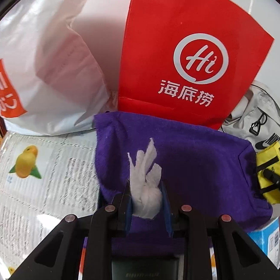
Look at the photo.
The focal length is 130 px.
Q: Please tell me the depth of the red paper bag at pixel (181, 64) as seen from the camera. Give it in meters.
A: About 0.162 m
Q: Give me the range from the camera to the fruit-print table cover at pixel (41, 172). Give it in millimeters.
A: About 167 mm
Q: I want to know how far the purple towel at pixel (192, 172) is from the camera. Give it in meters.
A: About 0.213 m
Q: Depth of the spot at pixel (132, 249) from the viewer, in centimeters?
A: About 12.1 cm
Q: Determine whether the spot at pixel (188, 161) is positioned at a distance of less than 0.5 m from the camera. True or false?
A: True
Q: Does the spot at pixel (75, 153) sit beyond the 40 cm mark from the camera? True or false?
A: False
